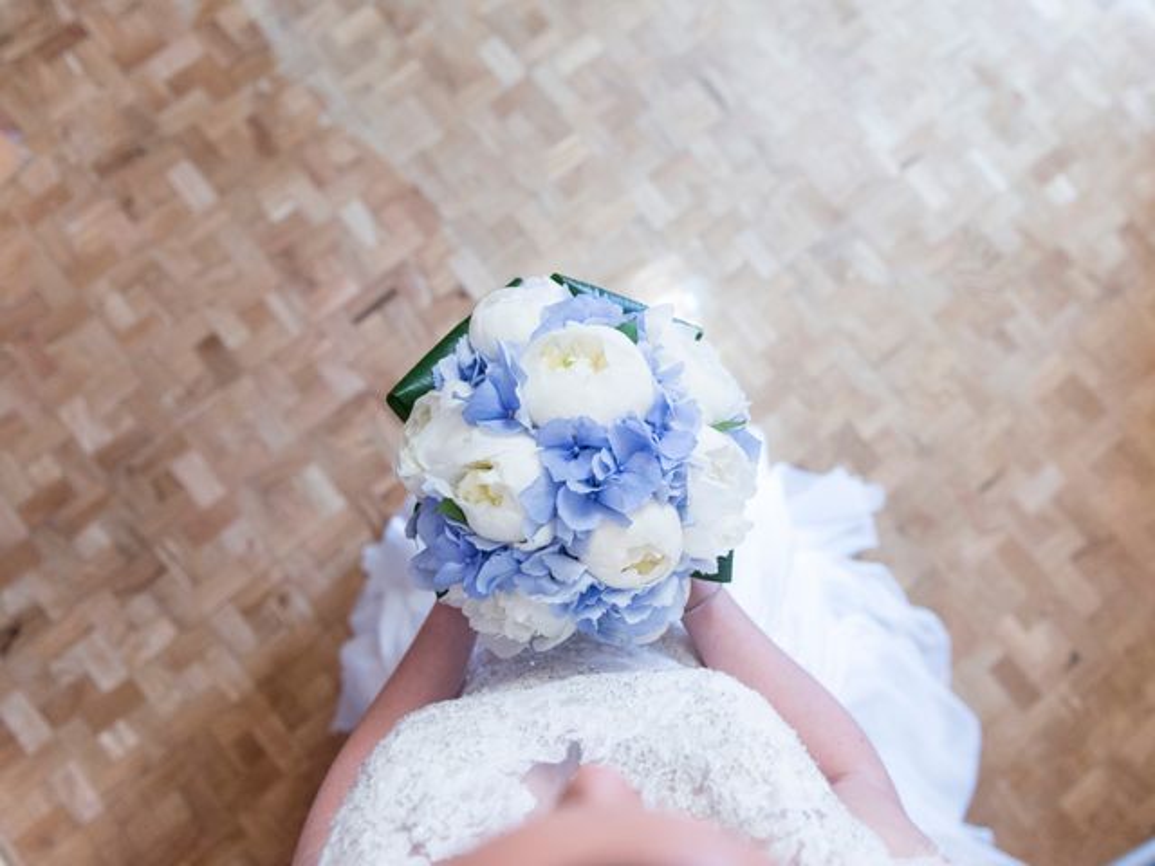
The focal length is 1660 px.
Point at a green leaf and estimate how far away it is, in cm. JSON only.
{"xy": [423, 374], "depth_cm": 118.8}
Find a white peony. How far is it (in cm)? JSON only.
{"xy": [470, 466], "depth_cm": 100.2}
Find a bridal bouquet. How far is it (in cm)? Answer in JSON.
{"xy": [572, 466], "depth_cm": 99.1}
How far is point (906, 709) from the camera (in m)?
1.497
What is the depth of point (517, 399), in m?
1.003
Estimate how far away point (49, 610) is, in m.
1.592
